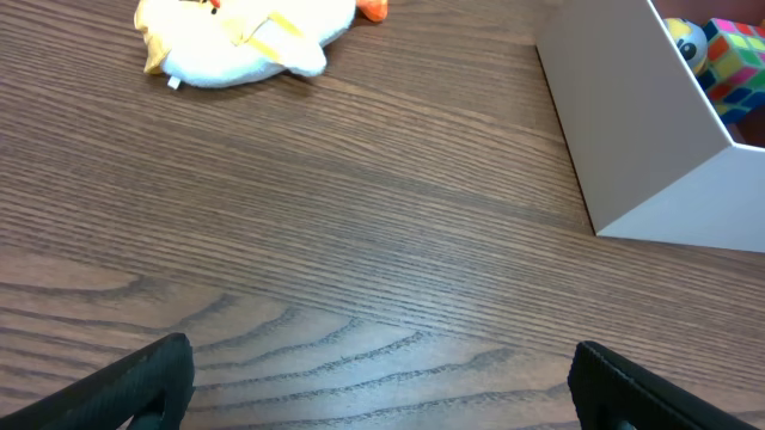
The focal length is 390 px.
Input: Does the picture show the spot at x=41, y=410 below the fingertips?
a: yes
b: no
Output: a
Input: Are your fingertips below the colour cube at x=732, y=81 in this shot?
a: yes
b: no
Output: a
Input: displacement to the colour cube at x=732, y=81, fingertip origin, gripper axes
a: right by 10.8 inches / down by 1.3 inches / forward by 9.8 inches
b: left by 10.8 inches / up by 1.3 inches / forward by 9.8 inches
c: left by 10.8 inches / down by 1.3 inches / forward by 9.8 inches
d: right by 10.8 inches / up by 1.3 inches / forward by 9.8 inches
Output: d
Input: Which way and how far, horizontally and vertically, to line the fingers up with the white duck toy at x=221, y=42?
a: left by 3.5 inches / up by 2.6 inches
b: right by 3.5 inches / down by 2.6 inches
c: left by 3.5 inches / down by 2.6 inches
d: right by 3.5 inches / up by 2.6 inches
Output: a
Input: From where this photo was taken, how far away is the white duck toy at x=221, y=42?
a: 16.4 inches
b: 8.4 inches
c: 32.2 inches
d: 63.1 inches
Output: b
